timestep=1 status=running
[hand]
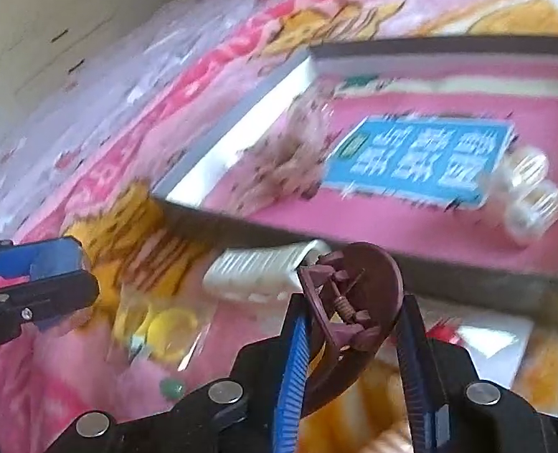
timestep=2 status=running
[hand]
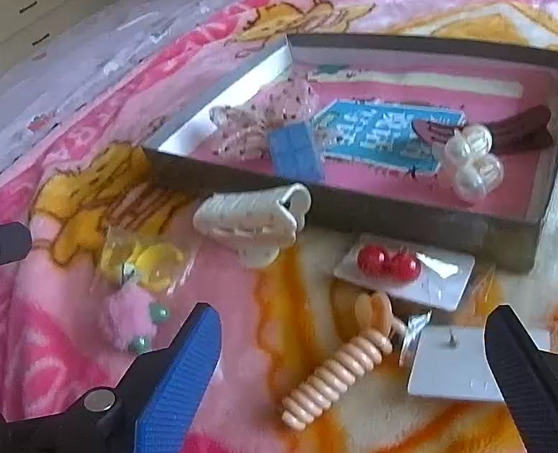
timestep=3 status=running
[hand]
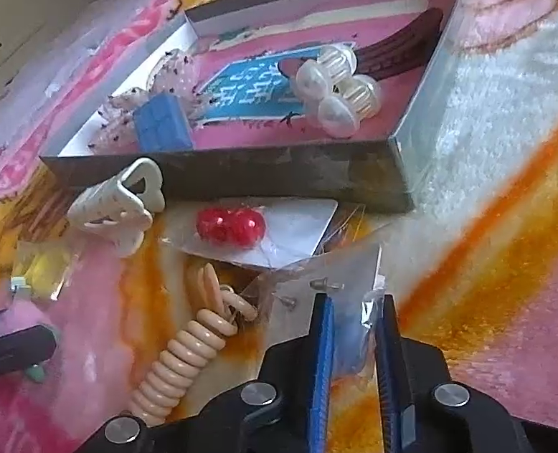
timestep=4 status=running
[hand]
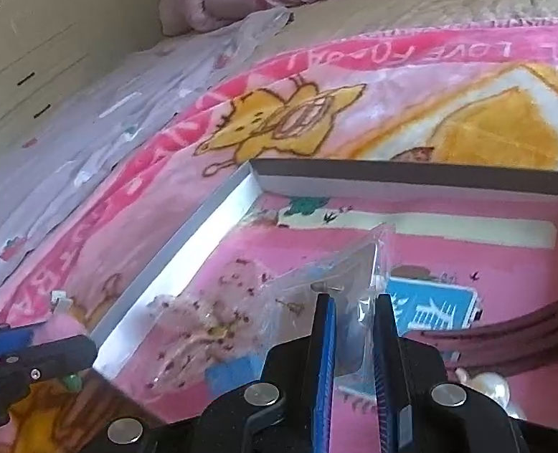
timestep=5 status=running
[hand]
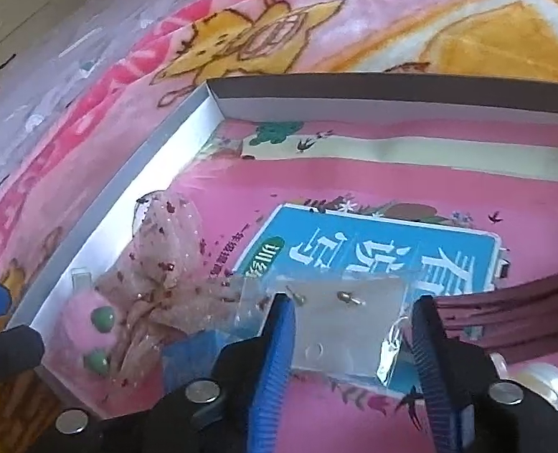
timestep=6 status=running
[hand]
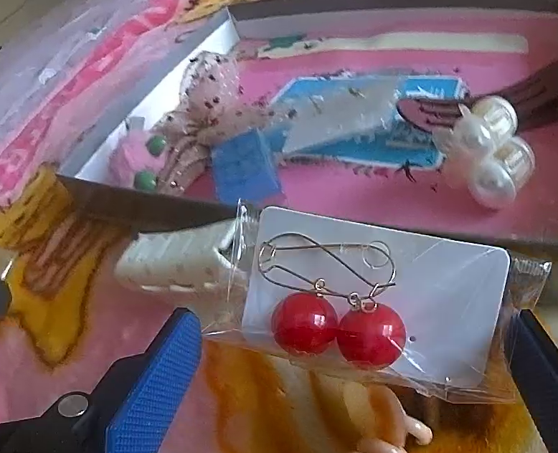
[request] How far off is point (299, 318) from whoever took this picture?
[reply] 10.8 cm
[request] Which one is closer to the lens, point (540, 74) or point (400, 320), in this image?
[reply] point (400, 320)
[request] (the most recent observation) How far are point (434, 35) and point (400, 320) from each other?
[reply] 26.1 cm
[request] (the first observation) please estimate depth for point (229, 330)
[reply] 25.0 cm
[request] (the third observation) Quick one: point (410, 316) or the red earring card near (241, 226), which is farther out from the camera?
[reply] the red earring card near (241, 226)
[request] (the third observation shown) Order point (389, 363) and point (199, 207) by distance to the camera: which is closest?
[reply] point (389, 363)
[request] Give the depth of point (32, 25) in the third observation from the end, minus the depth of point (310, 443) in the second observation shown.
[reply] 177.1 cm
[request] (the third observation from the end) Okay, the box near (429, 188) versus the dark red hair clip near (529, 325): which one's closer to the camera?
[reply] the dark red hair clip
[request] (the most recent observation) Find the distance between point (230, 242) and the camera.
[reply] 16.9 cm
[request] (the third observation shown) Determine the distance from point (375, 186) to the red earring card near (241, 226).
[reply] 5.7 cm
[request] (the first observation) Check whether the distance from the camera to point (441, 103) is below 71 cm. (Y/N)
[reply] Y
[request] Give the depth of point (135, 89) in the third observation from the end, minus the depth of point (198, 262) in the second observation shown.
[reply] 76.0 cm
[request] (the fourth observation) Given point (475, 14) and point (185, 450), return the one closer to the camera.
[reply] point (185, 450)
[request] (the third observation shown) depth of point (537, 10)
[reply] 23.3 cm
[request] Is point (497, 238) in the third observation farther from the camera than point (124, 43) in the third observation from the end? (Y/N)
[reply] N
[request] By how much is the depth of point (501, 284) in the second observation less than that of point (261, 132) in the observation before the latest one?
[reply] 9.6 cm
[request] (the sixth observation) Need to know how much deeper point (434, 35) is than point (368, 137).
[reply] 5.3 cm
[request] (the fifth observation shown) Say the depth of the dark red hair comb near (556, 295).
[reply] 14.3 cm
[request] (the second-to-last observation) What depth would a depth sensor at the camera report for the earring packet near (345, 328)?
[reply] 15.7 cm
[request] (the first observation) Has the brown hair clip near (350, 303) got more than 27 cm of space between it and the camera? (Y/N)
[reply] N
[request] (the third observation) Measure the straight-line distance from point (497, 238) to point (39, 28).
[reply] 276.1 cm
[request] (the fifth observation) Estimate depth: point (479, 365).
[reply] 8.2 cm
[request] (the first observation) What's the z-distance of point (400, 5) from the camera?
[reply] 52.9 cm
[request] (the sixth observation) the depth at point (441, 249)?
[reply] 10.8 cm
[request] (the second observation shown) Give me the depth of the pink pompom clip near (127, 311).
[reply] 24.9 cm
